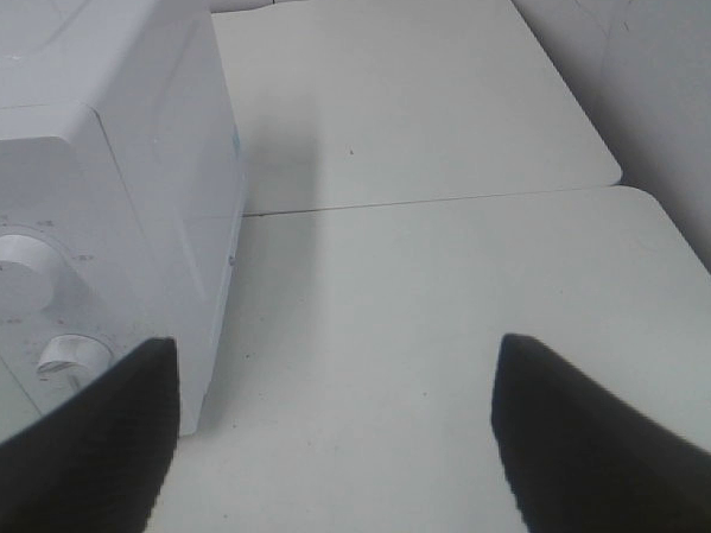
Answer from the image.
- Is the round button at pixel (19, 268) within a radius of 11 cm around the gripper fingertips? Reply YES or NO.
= NO
